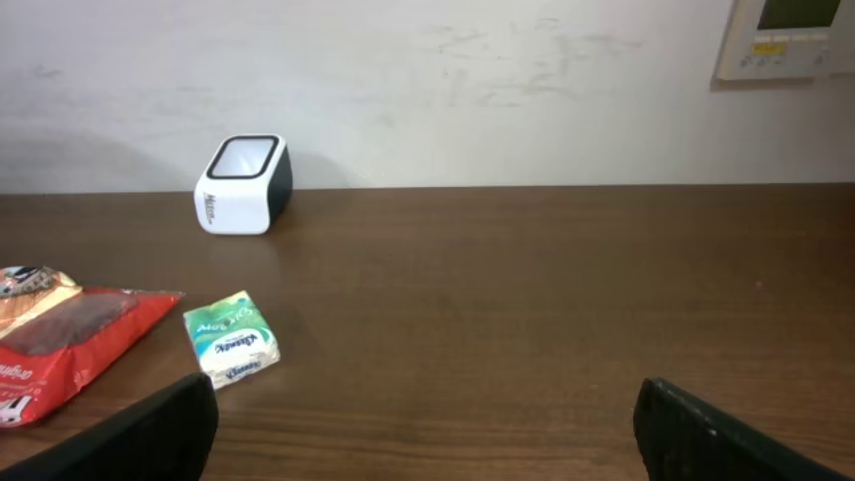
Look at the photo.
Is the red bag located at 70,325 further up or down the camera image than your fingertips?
Up.
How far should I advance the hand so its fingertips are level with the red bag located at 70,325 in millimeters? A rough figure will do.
About 202 mm.
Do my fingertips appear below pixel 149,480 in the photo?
No.
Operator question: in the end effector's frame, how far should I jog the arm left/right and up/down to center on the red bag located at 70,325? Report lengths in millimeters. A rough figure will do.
Left by 277 mm, down by 129 mm.
